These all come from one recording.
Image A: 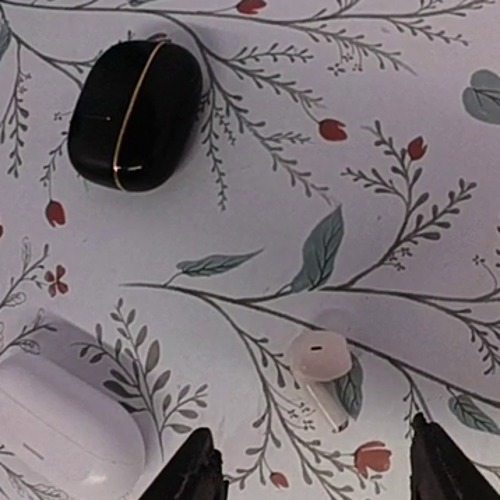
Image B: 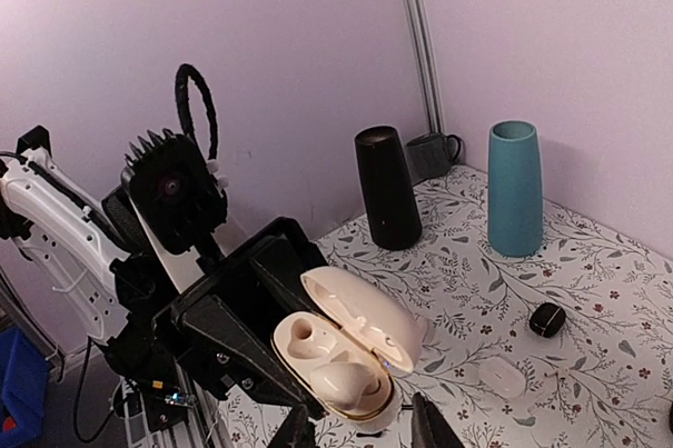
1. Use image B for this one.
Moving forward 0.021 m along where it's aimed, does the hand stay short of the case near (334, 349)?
yep
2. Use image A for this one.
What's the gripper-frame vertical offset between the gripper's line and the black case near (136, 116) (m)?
up: 0.052 m
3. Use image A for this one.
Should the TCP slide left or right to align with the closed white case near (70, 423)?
left
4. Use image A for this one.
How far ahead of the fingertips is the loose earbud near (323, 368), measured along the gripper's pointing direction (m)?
0.041 m
